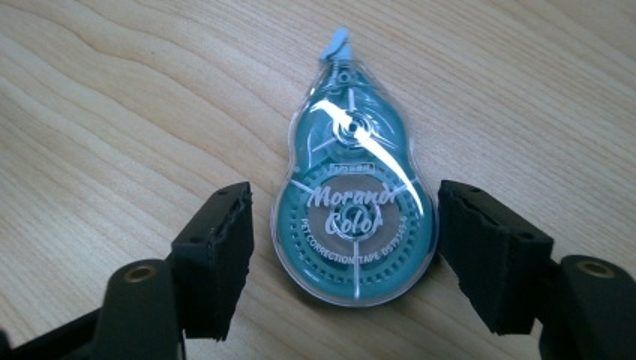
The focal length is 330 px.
Test: the teal correction tape dispenser width greater than 1 inch? Yes.
From where this photo was taken, how far away is the teal correction tape dispenser in inches? 3.7 inches.
how long the teal correction tape dispenser in real life
[inches] 2.6 inches.
